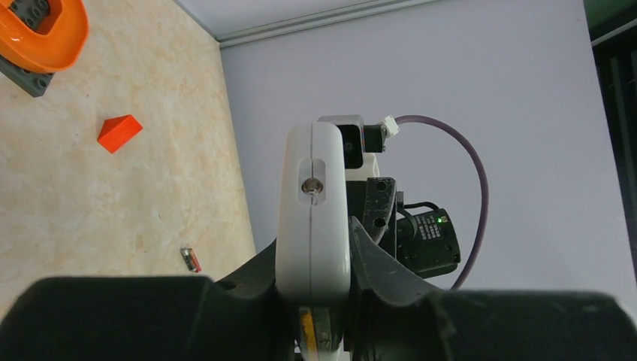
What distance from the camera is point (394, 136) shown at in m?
0.850

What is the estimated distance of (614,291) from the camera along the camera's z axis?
813 mm

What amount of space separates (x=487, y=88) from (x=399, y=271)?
34.64 inches

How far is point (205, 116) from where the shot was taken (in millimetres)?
682

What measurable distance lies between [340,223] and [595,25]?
8.556 ft

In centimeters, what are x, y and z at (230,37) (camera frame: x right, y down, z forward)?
(-25.0, -38.4, 87.0)

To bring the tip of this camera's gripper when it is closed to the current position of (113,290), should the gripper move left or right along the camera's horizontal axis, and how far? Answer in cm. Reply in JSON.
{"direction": "left", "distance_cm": 2.2}

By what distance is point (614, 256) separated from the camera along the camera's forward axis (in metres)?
0.811

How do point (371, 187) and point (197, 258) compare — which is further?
point (197, 258)

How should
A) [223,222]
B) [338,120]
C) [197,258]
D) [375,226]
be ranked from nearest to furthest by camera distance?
[375,226] < [338,120] < [197,258] < [223,222]

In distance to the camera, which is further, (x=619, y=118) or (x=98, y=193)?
(x=619, y=118)

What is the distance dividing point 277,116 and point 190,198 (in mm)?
393

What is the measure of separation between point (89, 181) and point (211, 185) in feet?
0.985

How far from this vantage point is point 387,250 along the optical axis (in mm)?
242

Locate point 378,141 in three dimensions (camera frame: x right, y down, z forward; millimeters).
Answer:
(47, -33, 279)

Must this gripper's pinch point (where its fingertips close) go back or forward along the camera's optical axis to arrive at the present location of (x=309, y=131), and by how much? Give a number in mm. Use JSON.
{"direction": "back", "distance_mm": 56}

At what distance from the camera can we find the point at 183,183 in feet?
1.799

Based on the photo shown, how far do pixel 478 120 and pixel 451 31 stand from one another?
0.241m

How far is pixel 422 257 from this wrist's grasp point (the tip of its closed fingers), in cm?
18.8

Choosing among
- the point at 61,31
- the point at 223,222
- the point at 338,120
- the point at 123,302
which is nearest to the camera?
the point at 123,302

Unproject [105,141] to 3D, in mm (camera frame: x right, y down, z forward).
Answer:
(-258, -47, 380)

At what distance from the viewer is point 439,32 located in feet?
2.752

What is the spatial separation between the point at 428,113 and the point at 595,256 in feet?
1.828

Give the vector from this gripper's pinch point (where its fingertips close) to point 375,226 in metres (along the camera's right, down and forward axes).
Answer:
(0.036, 0.012, 0.079)

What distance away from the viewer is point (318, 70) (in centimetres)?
86.8

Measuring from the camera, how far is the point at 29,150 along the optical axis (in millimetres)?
292

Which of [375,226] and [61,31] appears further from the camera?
[61,31]
